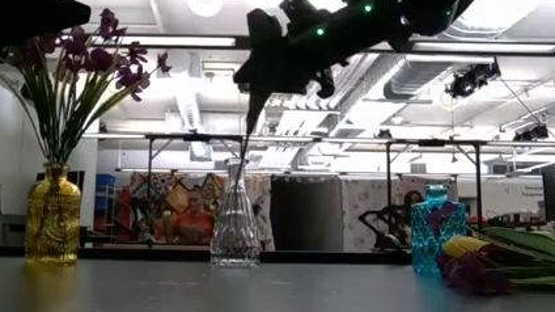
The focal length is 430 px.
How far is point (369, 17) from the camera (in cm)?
46.7
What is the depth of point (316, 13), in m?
0.51
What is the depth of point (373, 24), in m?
0.47
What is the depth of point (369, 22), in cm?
46.9
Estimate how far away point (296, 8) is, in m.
0.52
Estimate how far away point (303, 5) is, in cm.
51.9
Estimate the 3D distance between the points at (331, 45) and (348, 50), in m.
0.02
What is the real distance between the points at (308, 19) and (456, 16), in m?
0.16
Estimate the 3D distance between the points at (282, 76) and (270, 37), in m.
0.12
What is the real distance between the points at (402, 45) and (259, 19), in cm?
16.1
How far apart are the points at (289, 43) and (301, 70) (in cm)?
3.5
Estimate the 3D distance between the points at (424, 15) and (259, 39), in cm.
17.7
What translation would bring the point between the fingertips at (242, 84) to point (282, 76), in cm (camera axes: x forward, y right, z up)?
-1.3, 5.4, 0.8
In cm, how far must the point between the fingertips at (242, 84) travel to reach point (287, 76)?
6.3
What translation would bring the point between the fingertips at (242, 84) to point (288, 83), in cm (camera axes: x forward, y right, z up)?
-1.9, 6.2, -0.3
